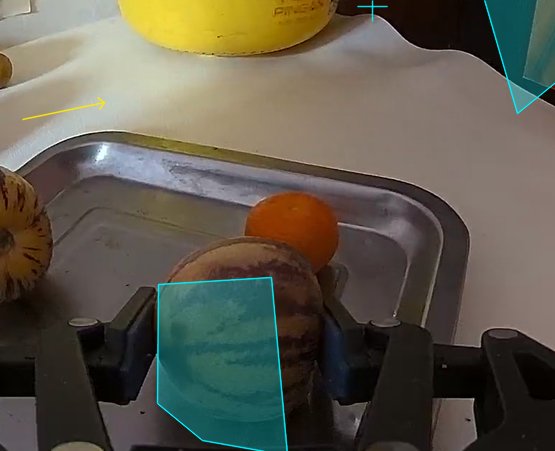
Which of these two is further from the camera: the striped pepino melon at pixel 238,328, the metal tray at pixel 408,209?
Looks like the metal tray.
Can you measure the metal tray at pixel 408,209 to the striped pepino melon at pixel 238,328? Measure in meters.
They're about 0.12 metres apart.
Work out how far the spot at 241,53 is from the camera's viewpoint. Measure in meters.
Estimated at 0.35 metres.
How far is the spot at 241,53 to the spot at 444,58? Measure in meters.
I get 0.15 metres.
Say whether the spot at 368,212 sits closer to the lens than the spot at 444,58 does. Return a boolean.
True
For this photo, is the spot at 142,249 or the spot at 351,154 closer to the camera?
The spot at 142,249, it seems.
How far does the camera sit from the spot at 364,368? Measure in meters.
About 0.10 metres.
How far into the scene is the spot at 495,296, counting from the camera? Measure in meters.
Around 0.20 metres.
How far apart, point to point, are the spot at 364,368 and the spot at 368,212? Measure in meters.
Straight line: 0.13 metres.
